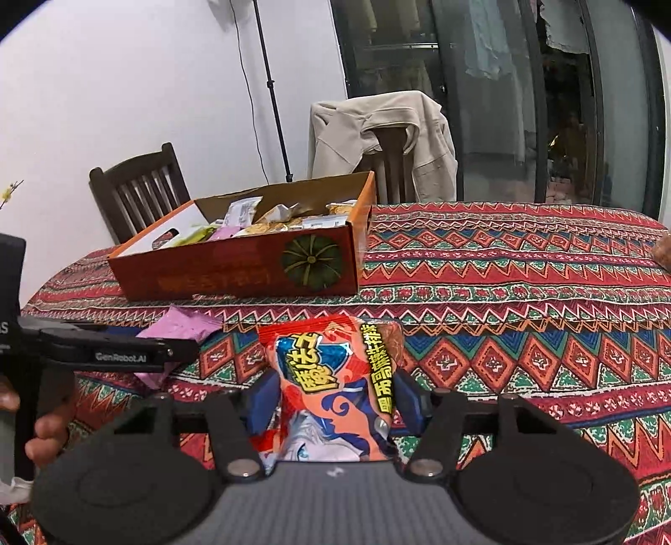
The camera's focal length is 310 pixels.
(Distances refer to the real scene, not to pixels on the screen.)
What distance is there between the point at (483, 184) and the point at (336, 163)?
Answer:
115.2 centimetres.
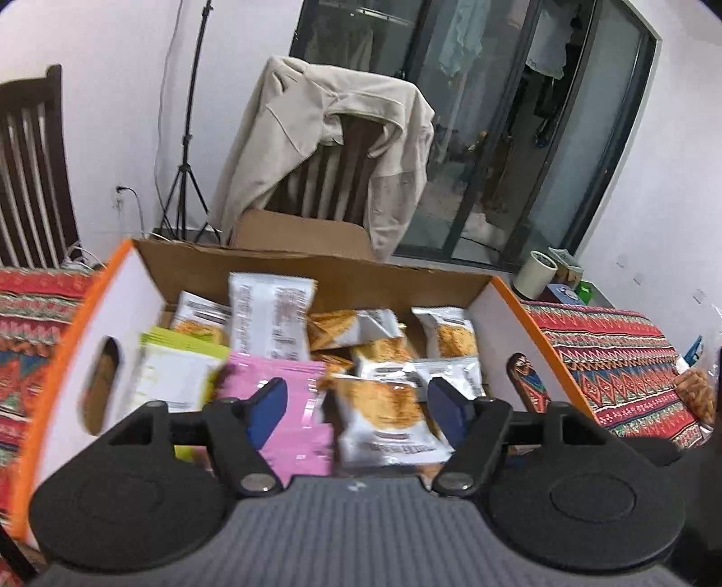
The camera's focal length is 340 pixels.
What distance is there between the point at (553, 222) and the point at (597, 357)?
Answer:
216.7 centimetres.
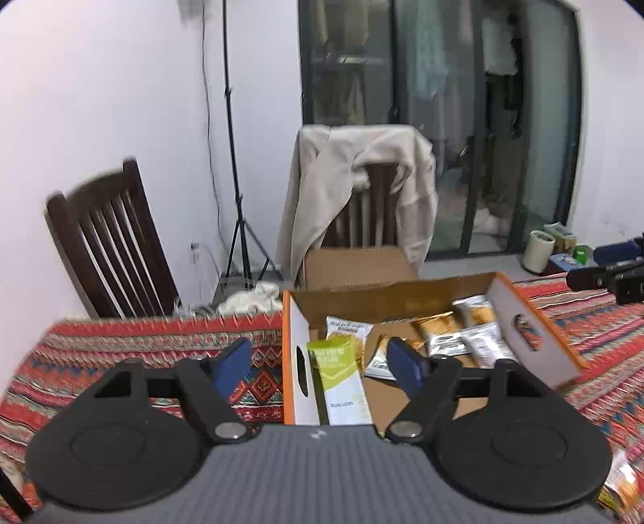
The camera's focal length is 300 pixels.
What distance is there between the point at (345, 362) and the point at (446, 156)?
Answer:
187.4 centimetres.
